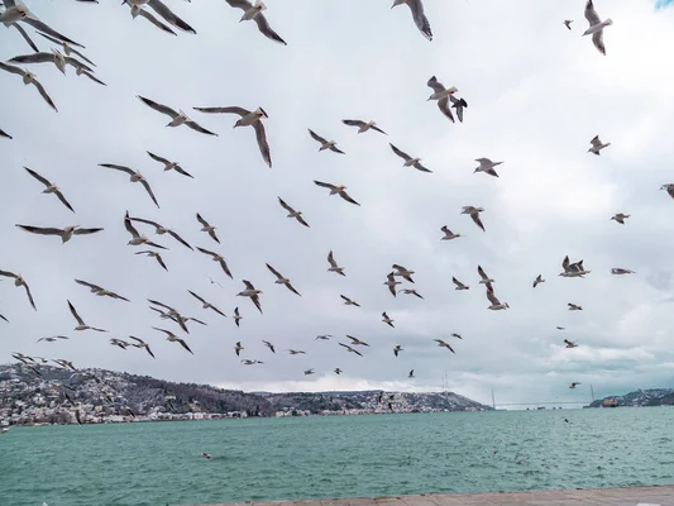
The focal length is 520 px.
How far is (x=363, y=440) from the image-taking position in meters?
72.2

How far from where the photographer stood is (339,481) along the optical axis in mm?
30380

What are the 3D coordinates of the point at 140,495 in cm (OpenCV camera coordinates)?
(-1098, 1359, 2973)

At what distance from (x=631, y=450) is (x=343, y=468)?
28.6 metres

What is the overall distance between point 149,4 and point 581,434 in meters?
85.0

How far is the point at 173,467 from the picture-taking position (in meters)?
45.0

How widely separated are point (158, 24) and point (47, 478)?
43408mm

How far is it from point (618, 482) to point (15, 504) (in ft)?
108

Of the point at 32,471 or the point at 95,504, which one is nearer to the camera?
the point at 95,504

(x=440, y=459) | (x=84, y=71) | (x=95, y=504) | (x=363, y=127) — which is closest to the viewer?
(x=84, y=71)

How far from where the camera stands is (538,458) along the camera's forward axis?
41.4 m

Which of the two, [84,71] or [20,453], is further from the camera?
[20,453]

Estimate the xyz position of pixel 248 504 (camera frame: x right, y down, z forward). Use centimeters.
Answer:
(-210, 598, 1255)

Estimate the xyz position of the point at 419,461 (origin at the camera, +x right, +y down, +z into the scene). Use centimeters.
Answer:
(645, 1628, 4088)

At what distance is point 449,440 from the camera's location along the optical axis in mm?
67331

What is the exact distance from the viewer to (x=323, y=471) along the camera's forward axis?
118 ft

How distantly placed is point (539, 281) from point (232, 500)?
58.8ft

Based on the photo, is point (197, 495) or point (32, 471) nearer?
point (197, 495)

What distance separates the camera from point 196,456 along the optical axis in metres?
58.0

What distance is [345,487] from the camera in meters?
27.7

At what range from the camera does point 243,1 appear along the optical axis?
7863mm

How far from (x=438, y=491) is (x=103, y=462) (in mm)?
41704

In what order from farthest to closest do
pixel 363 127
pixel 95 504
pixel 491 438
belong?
1. pixel 491 438
2. pixel 95 504
3. pixel 363 127
